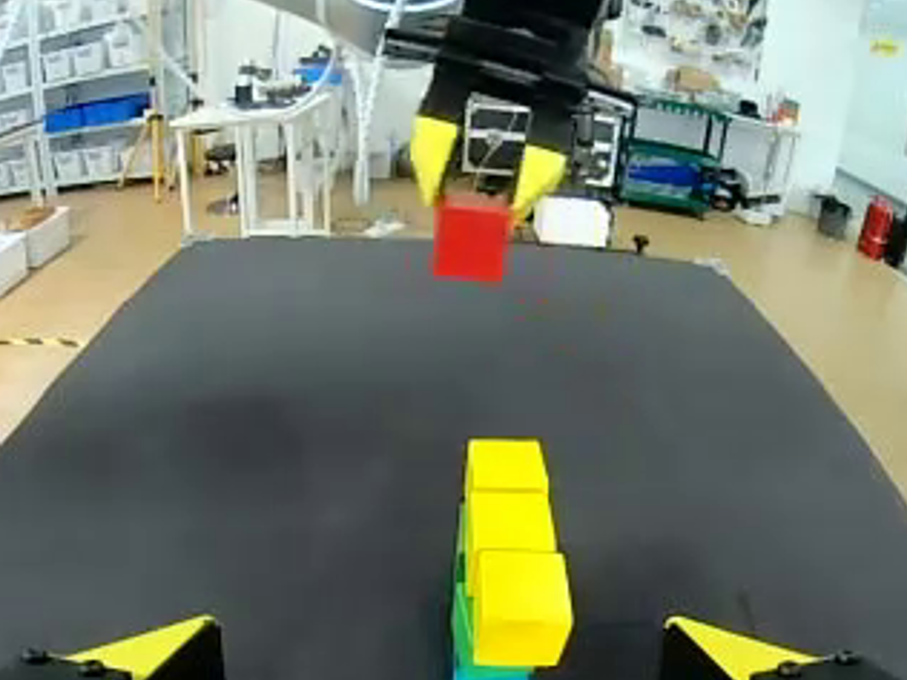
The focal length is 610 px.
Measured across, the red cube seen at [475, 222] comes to 2.8 cm.
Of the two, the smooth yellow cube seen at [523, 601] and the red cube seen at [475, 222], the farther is the red cube.
